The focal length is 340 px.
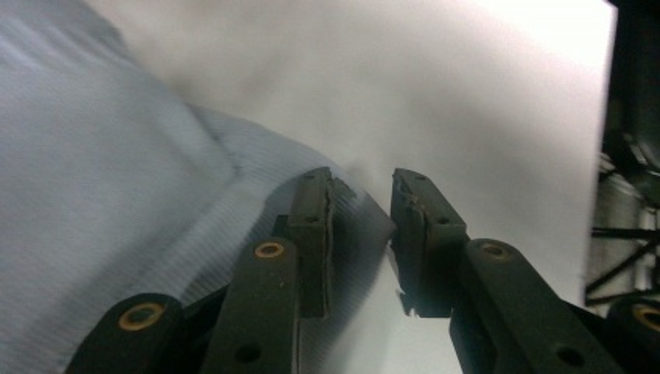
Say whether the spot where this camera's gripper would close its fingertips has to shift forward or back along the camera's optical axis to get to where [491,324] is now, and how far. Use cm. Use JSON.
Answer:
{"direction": "back", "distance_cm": 5.5}

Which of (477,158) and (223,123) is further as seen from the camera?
(477,158)

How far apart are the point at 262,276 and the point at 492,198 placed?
117 millimetres

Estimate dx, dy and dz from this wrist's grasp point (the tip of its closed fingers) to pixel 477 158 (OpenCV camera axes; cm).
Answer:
(5.7, -2.1, 3.9)

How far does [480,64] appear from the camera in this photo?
0.176 metres

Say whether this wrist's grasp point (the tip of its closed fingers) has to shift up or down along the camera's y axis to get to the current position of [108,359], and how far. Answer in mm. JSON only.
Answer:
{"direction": "down", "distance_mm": 17}

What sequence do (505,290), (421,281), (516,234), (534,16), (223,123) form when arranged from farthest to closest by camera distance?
(534,16), (516,234), (223,123), (421,281), (505,290)

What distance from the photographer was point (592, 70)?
199mm

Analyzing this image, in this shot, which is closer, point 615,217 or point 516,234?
point 516,234

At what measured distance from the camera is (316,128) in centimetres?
13.6

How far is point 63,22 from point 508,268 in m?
0.140

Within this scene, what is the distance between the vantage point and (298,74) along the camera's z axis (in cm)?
14.3

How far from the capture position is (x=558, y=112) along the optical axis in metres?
0.178

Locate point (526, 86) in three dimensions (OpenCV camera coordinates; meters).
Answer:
(0.105, -0.054, 0.179)

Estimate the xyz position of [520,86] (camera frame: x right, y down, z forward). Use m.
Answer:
(0.101, -0.053, 0.177)

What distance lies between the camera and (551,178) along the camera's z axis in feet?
0.523

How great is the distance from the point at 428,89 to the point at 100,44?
0.131 meters

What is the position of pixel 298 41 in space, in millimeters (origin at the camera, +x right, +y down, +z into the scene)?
(-14, -65, 150)

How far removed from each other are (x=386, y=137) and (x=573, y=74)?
134 mm

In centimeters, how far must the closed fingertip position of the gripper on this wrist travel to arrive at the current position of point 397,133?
4.8

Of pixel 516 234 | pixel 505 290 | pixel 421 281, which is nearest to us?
pixel 505 290

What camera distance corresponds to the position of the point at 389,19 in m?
0.170

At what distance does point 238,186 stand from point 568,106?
18.2 centimetres

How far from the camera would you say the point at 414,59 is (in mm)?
164

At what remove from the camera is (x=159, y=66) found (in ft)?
0.421

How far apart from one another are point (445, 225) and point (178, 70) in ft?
0.371

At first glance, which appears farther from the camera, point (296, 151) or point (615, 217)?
point (615, 217)
